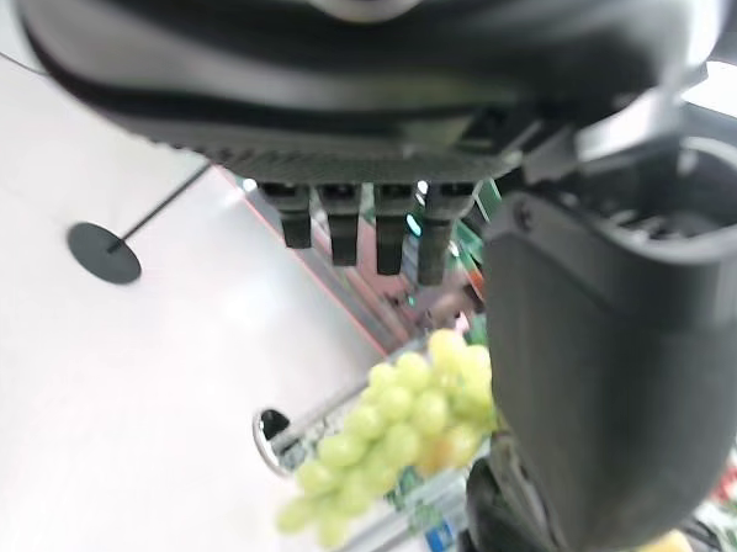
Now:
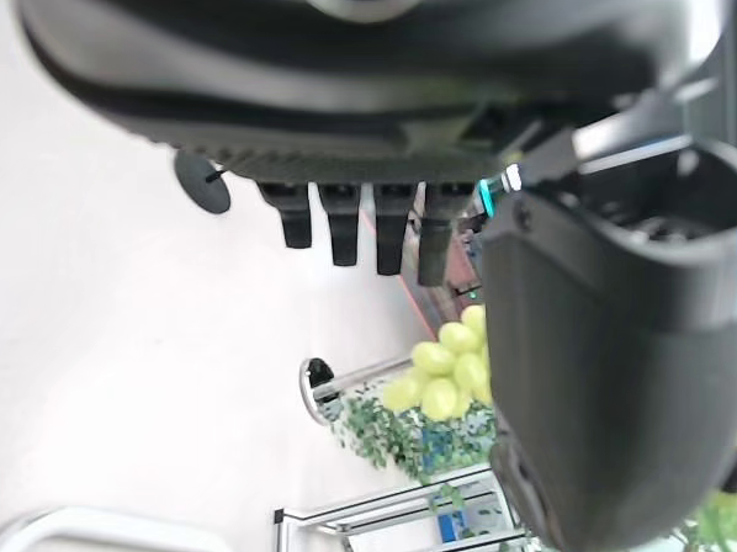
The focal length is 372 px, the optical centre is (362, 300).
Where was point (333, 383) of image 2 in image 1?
[291, 430]
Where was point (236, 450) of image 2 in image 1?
[199, 533]
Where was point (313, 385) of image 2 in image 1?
[269, 437]
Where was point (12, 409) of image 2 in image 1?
out of view
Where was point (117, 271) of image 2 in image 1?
[27, 373]
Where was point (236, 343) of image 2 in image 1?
[177, 417]
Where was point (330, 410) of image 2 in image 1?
[294, 459]
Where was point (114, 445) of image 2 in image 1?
out of view
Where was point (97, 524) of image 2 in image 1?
out of view
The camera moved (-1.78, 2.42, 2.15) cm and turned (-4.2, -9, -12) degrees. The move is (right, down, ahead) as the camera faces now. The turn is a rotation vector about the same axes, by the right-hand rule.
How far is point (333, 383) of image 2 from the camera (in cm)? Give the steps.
Match in image 1: (291, 430)
Lens distortion: small
With the camera's turn undone = (291, 430) rotated by (4.2, 9, 12) degrees = (329, 387)
Disparity in x = 329 − 333 = -4 px, too small to triangulate
Estimated depth ≈ 153.0 cm
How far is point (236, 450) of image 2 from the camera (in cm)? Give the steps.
Match in image 1: (199, 533)
Lens distortion: small
With the camera's turn undone = (199, 533) rotated by (4.2, 9, 12) degrees = (232, 455)
Disparity in y = 455 − 450 = 5 px, too small to triangulate
Estimated depth ≈ 103.7 cm
